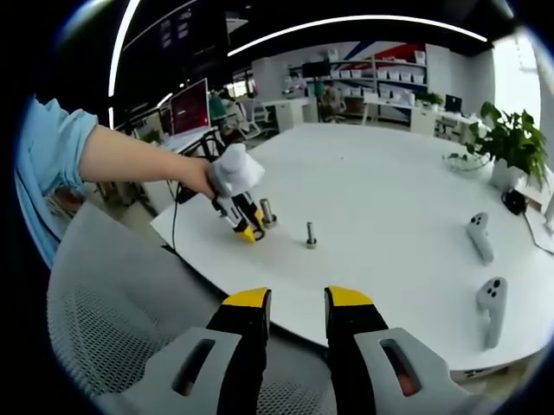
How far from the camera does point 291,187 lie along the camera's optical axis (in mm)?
545

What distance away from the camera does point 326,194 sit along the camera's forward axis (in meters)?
0.485

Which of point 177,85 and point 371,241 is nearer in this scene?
point 371,241

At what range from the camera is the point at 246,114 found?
2605 mm

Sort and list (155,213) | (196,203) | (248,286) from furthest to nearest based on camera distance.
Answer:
(155,213)
(196,203)
(248,286)

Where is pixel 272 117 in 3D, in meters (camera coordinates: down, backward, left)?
(-2.071, -3.844, 0.426)

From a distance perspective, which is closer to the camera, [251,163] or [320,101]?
[251,163]

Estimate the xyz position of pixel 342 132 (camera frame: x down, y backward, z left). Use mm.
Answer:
(-426, -960, -295)

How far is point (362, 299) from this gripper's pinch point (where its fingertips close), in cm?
5.0

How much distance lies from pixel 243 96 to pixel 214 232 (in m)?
6.731

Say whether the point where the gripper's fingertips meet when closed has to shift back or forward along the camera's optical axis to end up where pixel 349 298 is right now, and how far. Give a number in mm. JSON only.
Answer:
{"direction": "back", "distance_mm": 38}

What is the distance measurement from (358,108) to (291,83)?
2.425 m

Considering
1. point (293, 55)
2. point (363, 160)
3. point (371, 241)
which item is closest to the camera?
point (371, 241)

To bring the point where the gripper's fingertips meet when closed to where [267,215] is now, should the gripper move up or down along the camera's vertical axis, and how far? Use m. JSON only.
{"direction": "up", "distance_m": 0.036}

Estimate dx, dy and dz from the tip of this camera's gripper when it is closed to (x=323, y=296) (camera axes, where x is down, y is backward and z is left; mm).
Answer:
(87, -137, -41)

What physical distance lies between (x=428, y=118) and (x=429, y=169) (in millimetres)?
2510

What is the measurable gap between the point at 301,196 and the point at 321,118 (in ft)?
13.938

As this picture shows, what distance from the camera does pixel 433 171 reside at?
0.508m

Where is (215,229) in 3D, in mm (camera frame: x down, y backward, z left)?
(58, -439, 191)

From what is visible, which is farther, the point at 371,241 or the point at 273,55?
the point at 273,55

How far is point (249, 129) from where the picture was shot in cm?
272.8

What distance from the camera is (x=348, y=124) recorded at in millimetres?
1101

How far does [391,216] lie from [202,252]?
0.447 m

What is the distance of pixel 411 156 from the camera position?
2.047 ft

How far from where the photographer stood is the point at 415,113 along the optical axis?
82.03 inches

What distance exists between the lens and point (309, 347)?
7.88 inches

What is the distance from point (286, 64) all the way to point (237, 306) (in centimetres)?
697.7
